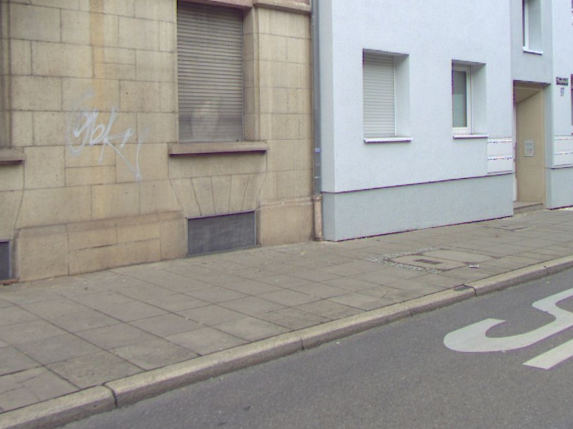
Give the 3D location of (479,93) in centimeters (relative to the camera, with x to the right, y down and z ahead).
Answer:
(382, -237, 1373)

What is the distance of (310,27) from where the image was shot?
1003 cm

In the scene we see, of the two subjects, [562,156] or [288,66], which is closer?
[288,66]

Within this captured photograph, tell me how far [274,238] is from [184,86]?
98.2 inches

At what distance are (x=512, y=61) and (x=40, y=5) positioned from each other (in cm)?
1050

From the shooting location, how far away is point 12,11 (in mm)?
6498

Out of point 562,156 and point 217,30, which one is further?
point 562,156

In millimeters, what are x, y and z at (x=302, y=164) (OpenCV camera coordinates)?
(218, -736, 10124)

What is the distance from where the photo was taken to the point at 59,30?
6877mm

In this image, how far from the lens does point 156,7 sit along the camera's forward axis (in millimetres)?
7876

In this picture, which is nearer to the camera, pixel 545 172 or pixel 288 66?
pixel 288 66

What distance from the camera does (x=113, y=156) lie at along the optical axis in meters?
7.57

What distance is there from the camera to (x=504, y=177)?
14210mm

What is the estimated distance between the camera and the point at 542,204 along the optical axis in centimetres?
1602

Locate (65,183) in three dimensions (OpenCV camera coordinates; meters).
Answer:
(-2.47, -0.31, 7.13)

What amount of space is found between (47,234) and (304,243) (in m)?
3.93

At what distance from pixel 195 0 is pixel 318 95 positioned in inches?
94.9

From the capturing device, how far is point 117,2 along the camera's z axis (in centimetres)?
744

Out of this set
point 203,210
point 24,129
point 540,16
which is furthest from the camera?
point 540,16

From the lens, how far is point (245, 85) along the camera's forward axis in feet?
30.9

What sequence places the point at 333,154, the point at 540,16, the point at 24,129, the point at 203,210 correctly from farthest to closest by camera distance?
1. the point at 540,16
2. the point at 333,154
3. the point at 203,210
4. the point at 24,129

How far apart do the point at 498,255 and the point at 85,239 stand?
538 centimetres

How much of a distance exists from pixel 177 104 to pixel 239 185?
4.93ft
